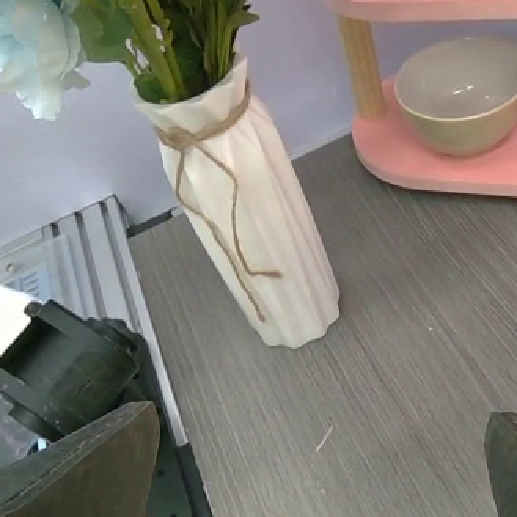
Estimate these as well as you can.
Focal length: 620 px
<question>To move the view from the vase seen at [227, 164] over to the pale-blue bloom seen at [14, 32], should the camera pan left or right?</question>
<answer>Left</answer>
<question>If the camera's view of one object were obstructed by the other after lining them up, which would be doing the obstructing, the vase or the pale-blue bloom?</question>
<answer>The pale-blue bloom</answer>
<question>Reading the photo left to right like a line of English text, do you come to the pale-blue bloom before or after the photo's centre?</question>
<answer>Before</answer>
